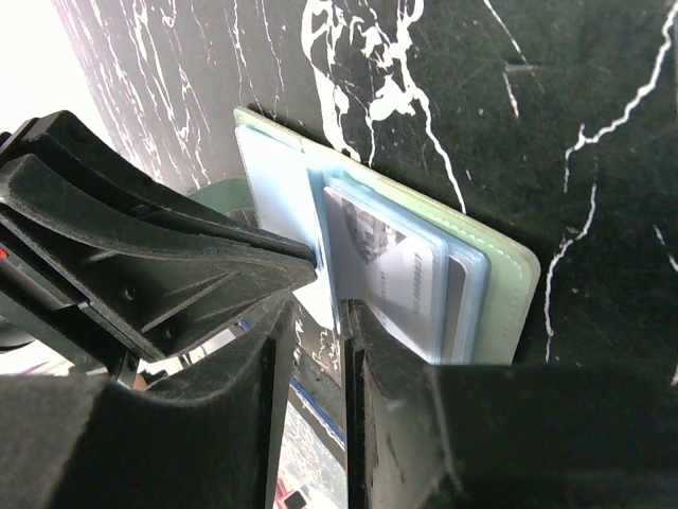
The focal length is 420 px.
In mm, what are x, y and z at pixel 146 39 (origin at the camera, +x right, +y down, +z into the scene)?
(-128, -145, 274)

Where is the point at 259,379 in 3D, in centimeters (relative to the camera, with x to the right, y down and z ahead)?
(-1.6, 2.3, 8.0)

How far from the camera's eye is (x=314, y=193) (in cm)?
16.3

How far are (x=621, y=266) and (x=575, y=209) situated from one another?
15 millimetres

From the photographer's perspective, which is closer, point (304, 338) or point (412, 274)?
point (412, 274)

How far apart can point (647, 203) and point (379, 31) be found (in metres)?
0.078

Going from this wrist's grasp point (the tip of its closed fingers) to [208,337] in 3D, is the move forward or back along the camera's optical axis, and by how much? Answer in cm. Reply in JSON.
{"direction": "forward", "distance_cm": 4.6}

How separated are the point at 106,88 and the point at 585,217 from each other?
527mm

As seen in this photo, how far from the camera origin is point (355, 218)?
0.145m

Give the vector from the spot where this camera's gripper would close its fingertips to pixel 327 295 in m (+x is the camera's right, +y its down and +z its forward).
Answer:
(0.003, 0.000, 0.045)

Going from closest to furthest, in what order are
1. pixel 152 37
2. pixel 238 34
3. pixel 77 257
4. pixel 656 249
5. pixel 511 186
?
pixel 656 249 < pixel 511 186 < pixel 77 257 < pixel 238 34 < pixel 152 37

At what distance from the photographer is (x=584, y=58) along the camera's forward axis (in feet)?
0.249

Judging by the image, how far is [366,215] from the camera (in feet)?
0.453

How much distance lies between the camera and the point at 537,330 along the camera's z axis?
4.47 inches

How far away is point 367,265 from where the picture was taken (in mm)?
151

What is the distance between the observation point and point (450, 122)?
0.107 m

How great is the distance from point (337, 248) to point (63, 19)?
547 mm

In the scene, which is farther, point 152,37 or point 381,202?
point 152,37

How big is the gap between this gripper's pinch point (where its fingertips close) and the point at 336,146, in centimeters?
5.8

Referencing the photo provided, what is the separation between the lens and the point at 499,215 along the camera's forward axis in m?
0.107

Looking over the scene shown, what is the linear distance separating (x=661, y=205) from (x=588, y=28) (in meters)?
0.035

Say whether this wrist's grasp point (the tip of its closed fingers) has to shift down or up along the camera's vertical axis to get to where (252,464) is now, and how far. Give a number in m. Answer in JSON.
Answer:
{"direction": "down", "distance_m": 0.020}

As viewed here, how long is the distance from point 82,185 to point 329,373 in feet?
0.590

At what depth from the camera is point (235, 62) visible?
0.612ft

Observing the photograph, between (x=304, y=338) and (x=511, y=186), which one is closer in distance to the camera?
(x=511, y=186)

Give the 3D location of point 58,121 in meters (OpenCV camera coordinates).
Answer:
(-0.105, -0.051, 0.155)

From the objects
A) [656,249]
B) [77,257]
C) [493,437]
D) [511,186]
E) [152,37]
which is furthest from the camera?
[152,37]
